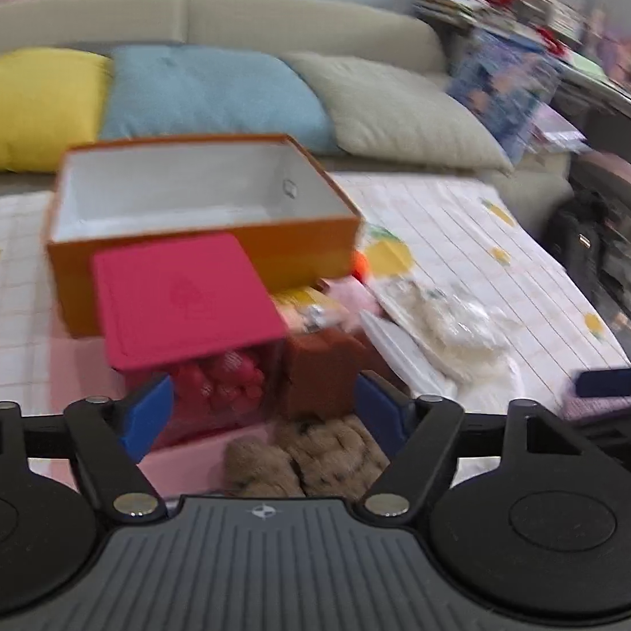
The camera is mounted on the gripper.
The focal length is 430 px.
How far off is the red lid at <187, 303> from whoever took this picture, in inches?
11.2 in.

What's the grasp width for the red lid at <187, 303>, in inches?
4.7 in.

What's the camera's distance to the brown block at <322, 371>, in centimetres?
31.7 cm.

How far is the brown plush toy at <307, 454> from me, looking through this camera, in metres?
0.277 m.

